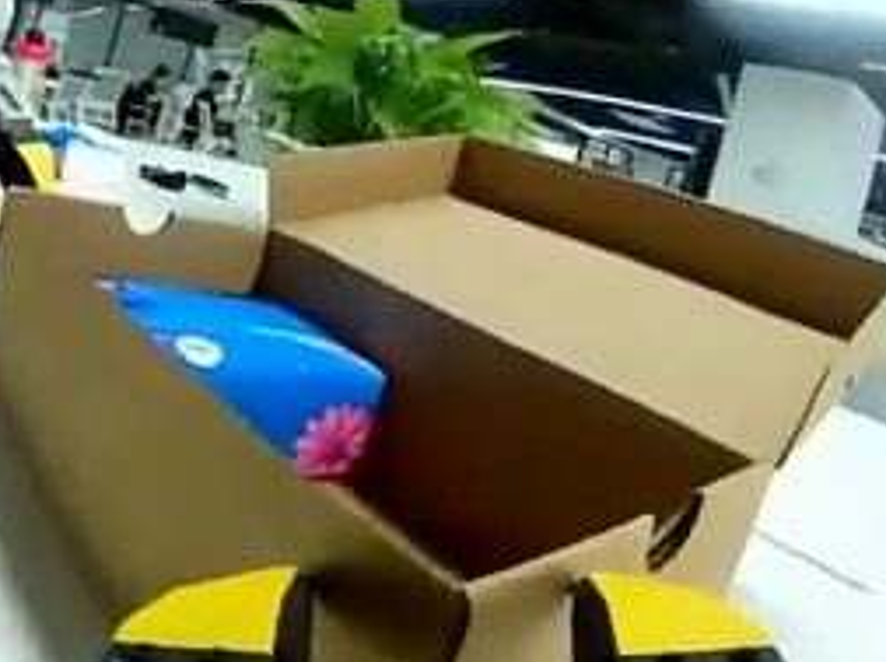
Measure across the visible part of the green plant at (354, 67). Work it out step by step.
Real size ≈ 29.0 cm
Edge pixels: (257, 69), (488, 65)
Size in the image = sqrt((488 - 257)^2 + (69 - 65)^2) = 231 px
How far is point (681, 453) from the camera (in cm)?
21.6
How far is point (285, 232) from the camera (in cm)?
38.3
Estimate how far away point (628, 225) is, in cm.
39.6
